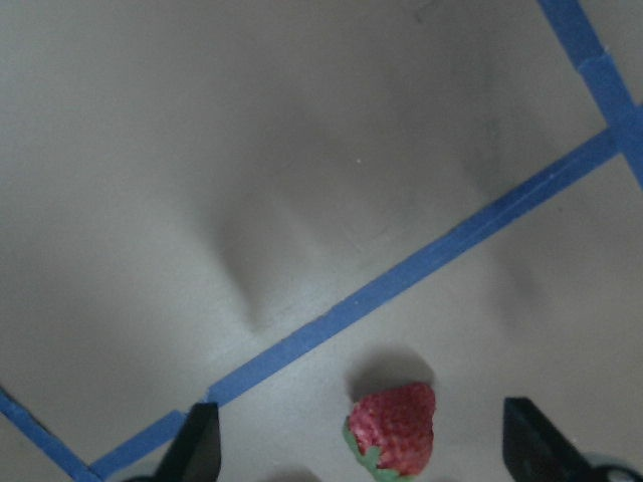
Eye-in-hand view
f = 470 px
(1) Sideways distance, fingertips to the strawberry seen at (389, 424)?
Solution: right by 0.010 m
